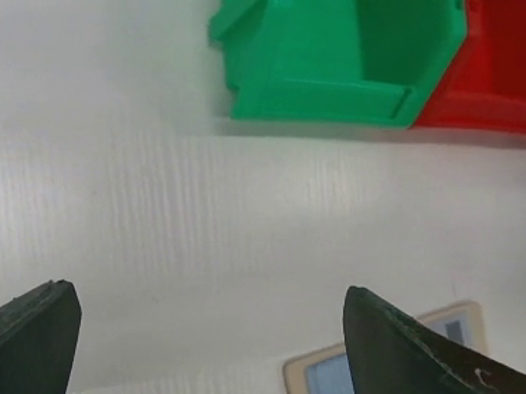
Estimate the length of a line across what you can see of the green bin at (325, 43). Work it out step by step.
Actual size ≈ 13.1 cm
Opposite edges: (223, 7), (464, 7)
Size in the image = 464 − 223 = 241 px
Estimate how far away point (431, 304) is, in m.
0.376
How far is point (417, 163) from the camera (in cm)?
38.0
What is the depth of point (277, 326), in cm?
32.5
